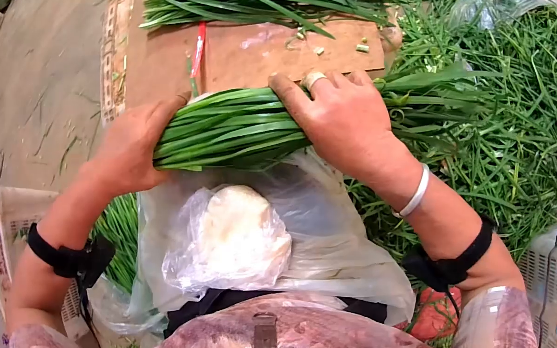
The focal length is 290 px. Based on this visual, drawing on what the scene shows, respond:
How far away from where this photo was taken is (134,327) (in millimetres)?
626

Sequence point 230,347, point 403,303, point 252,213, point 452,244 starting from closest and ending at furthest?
1. point 230,347
2. point 452,244
3. point 252,213
4. point 403,303

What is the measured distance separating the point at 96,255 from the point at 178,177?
0.150 m

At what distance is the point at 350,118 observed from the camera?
24.0 cm

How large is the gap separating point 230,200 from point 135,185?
0.117 meters

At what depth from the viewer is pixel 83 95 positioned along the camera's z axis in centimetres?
94.8

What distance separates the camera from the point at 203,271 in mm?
327

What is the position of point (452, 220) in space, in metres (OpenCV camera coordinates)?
(0.165, 0.045, 0.234)

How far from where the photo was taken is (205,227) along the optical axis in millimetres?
348

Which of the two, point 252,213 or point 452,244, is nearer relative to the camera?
point 452,244

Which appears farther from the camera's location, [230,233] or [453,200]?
[230,233]

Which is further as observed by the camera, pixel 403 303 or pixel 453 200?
pixel 403 303

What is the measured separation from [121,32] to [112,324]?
714 millimetres

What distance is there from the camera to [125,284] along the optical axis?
2.383 ft

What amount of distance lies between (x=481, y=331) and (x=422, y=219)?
127 millimetres

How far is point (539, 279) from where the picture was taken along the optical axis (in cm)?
50.6

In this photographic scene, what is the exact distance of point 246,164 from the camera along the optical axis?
0.313 metres

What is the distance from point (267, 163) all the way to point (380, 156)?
129 millimetres

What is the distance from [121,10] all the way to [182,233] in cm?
52.7

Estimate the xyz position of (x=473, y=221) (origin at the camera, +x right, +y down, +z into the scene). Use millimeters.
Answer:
(194, 49, 235)

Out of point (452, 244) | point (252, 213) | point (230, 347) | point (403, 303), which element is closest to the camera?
point (230, 347)

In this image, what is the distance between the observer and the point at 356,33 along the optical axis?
405 millimetres

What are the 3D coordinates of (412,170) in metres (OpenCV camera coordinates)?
(0.122, -0.003, 0.242)
